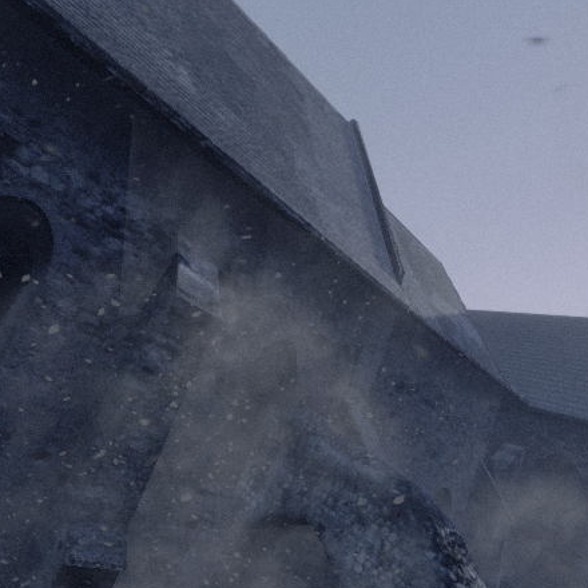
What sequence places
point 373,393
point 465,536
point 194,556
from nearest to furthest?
point 194,556 → point 373,393 → point 465,536

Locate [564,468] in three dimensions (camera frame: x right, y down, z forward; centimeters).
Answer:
(827, 535, 1311)

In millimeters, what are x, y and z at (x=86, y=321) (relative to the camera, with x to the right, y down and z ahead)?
(-2669, 354, 5421)

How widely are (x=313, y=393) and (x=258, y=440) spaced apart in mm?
1287

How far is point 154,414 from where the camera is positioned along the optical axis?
4.88 metres

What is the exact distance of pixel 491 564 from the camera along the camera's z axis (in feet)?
36.1

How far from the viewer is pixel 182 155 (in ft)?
20.3

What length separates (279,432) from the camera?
7.05 m

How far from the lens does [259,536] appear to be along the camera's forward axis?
6729 millimetres

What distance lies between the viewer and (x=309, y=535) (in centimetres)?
733

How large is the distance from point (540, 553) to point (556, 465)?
2601mm

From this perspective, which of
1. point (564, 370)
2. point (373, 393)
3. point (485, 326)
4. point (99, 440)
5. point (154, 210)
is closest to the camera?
point (99, 440)

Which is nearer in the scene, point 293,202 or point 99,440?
point 99,440

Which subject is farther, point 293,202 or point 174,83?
point 293,202

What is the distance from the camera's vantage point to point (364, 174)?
39.8 ft

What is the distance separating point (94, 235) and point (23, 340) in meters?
1.52

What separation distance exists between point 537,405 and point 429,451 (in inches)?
220

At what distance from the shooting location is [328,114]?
12599 millimetres

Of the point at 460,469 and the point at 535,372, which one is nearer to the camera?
the point at 460,469

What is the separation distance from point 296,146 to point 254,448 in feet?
20.1

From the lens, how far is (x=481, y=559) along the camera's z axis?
11.1 meters

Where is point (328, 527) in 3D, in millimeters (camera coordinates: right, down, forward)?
(425, 2949, 5329)

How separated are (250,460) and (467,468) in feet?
24.1
